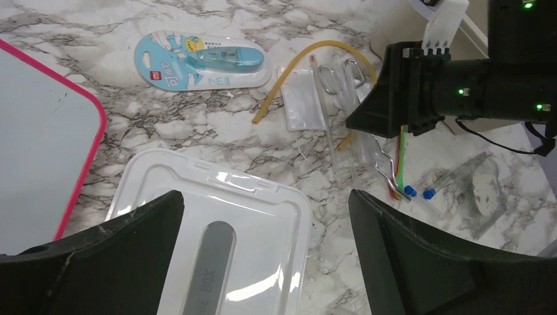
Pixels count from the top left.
- Suppose the robot wants the blue packaged correction tape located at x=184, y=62 dead centre in its view. Should it rotate the camera right or left?
- left
- Going from the bottom of the image toward the top, which do you get to later: the blue packaged correction tape or the lid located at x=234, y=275?
- the blue packaged correction tape
